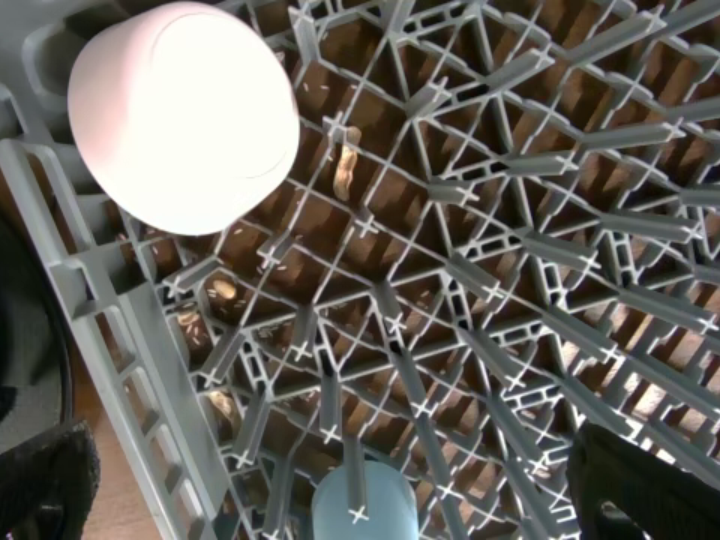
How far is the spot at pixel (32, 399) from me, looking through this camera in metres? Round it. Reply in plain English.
It's roughly 0.35 m from the lens.
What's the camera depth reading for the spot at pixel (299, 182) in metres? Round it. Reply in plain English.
Somewhere near 0.32 m.
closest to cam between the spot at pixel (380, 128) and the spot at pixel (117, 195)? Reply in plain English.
The spot at pixel (117, 195) is nearer.
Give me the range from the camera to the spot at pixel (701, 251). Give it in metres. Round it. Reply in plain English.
About 0.35 m.
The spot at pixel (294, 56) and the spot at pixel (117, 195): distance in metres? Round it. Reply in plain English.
0.15 m
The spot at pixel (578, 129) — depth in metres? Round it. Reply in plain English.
Estimated at 0.32 m.
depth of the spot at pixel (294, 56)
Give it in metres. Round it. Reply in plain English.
Roughly 0.32 m from the viewpoint.
